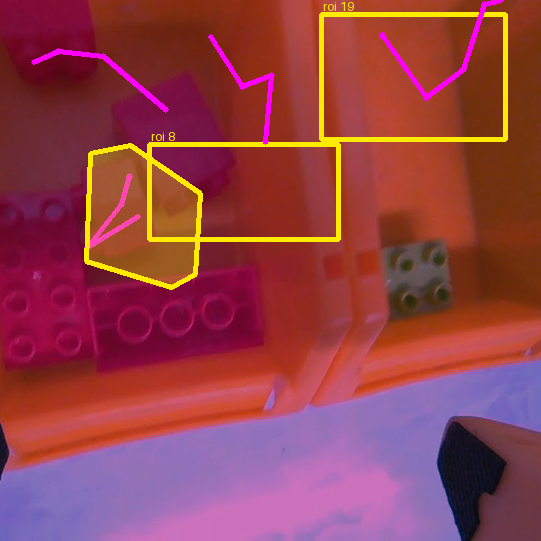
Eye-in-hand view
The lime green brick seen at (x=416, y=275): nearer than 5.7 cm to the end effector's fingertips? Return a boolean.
False
